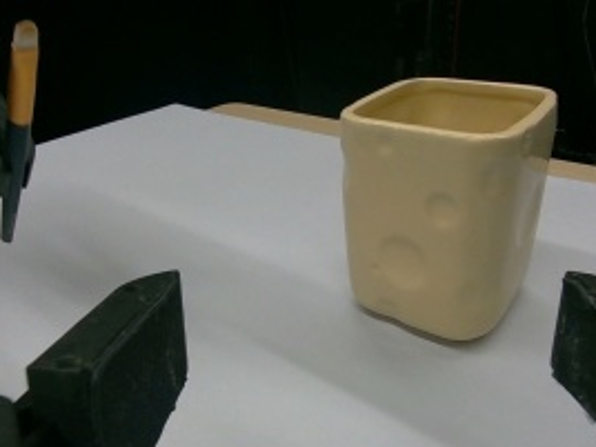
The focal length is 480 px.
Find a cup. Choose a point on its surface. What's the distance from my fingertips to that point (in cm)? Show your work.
Where the fingertips would meet: pixel (363, 302), depth ≈ 11.2 cm
Cup: pixel (445, 138), depth ≈ 18.7 cm
Forward = object depth - fingertip depth = 18.7 - 11.2 = 7.5 cm
Right of the fingertips ≈ 3.8 cm
Down from the fingertips ≈ -5.8 cm
Distance = √(forward² + right² + down²) = √(7.5² + 3.8² + (-5.8)²) = 10.2 cm
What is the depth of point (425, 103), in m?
0.264
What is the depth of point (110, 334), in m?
0.070
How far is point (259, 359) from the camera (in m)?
0.249
